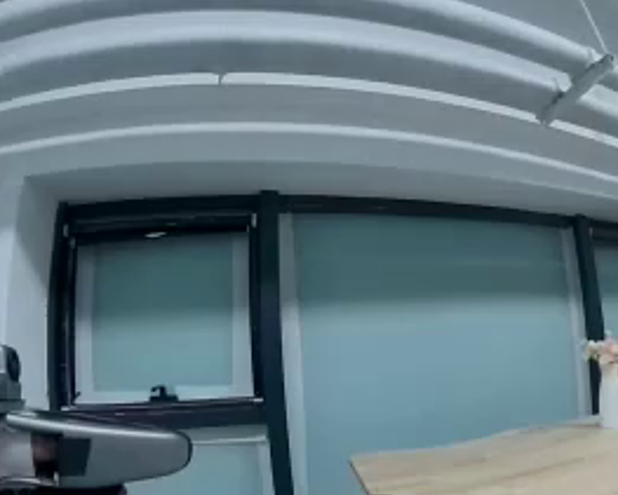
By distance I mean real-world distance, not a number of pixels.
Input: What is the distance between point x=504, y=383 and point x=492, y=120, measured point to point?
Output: Looks like 4.0 ft.
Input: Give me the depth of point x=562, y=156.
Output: Maybe 4.8 ft.
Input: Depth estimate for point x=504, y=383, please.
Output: Roughly 4.7 ft from the viewpoint.
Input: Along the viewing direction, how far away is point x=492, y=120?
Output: The depth is 4.5 ft.
